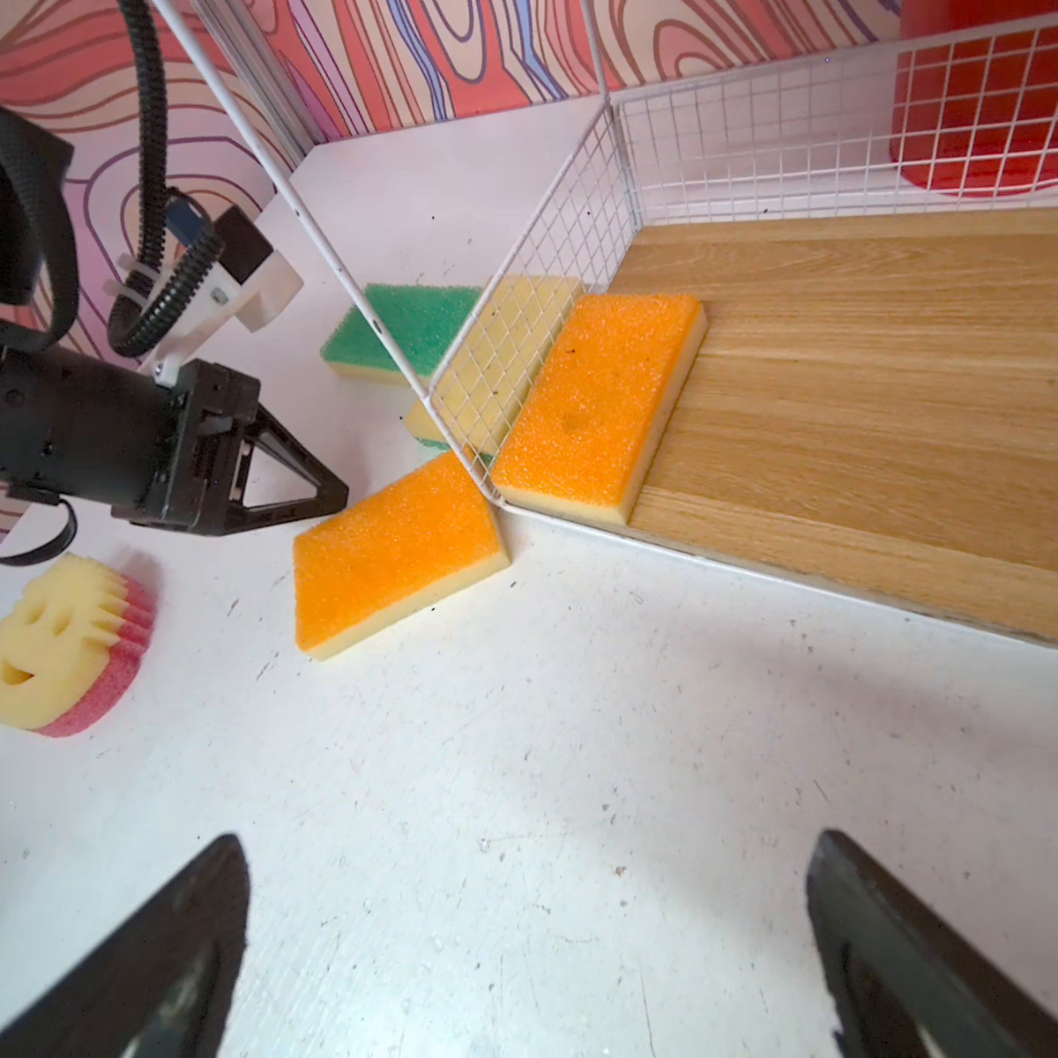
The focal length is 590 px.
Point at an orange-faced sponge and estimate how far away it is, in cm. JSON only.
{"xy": [414, 545], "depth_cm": 30.3}
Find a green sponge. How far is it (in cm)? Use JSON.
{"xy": [361, 358], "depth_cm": 40.5}
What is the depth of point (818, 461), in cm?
24.5
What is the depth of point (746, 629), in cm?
23.6
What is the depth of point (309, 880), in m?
0.26
